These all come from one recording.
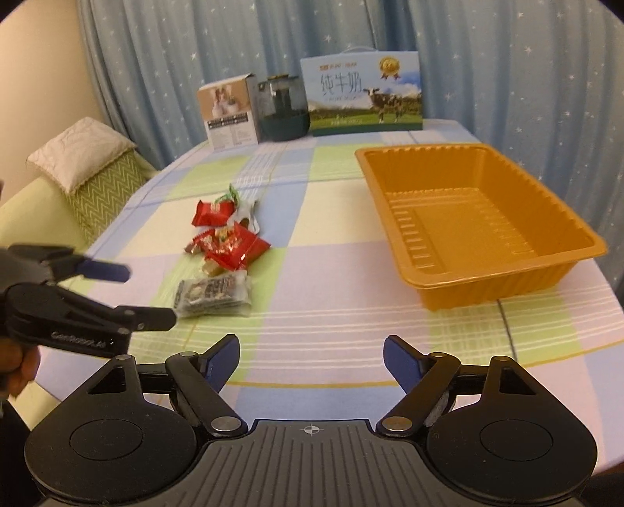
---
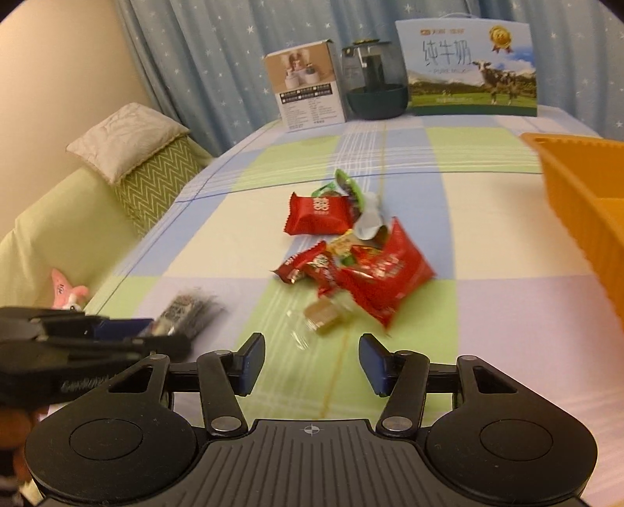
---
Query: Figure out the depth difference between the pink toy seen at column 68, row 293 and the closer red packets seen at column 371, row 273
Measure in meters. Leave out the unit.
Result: 0.716
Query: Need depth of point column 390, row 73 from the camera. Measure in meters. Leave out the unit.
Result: 0.456
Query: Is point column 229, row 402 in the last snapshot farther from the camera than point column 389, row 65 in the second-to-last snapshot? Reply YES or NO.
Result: NO
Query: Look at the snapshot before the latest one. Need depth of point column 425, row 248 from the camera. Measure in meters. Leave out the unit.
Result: 0.302
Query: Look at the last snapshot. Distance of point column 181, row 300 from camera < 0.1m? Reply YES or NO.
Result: NO
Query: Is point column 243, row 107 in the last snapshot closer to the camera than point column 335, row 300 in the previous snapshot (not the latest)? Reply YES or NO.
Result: NO
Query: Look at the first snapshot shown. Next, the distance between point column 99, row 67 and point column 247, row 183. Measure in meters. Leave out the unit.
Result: 1.469
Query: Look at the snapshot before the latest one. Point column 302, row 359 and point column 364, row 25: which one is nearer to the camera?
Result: point column 302, row 359
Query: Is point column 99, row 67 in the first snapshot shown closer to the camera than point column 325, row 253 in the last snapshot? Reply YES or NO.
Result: NO
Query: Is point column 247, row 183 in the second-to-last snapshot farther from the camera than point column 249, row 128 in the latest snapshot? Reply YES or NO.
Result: NO
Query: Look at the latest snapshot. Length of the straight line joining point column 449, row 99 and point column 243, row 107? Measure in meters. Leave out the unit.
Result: 0.941
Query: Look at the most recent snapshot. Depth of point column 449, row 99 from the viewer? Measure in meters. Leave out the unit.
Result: 0.448
